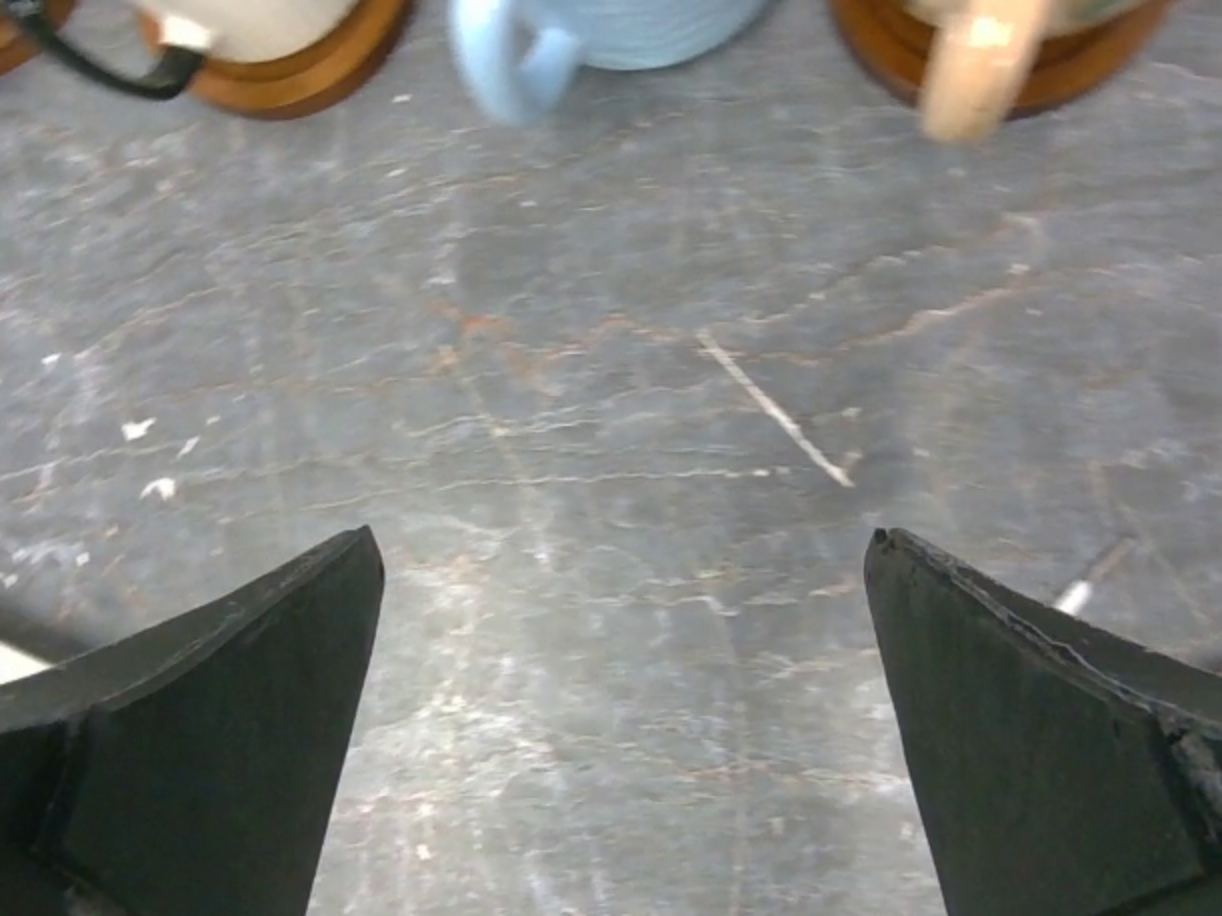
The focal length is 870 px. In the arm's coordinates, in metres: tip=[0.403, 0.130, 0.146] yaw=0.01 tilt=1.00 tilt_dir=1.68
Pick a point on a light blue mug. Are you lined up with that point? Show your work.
Light blue mug: pixel (613, 17)
Spot straight below the gripper: (685, 542)
Error right in the image ≈ -0.016 m
Error up in the image ≈ 0.157 m
Image right, in the arm's axes = (cos(yaw), sin(yaw)) = (cos(0.01), sin(0.01)) = (1.000, 0.010)
Image up, in the arm's axes = (-sin(yaw), cos(yaw)) = (-0.010, 1.000)
Move = error right · image right + error up · image up = -0.016 · (1.000, 0.010) + 0.157 · (-0.010, 1.000) = (-0.018, 0.157) m
New position = tip + move = (0.403, 0.130) + (-0.018, 0.157) = (0.385, 0.287) m
Length of the move = √((-0.018)² + 0.157²) = 0.158 m
Lined up (within 0.02 m)? 0.158 ≥ 0.02, so no
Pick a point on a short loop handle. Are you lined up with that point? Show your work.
Short loop handle: pixel (519, 85)
Spot straight below the gripper: (685, 542)
Error right in the image ≈ -0.042 m
Error up in the image ≈ 0.130 m
Image right, in the arm's axes = (cos(yaw), sin(yaw)) = (cos(0.01), sin(0.01)) = (1.000, 0.010)
Image up, in the arm's axes = (-sin(yaw), cos(yaw)) = (-0.010, 1.000)
Move = error right · image right + error up · image up = -0.042 · (1.000, 0.010) + 0.130 · (-0.010, 1.000) = (-0.043, 0.130) m
New position = tip + move = (0.403, 0.130) + (-0.043, 0.130) = (0.360, 0.260) m
Length of the move = √((-0.043)² + 0.130²) = 0.137 m
Lined up (within 0.02 m)? 0.137 ≥ 0.02, so no
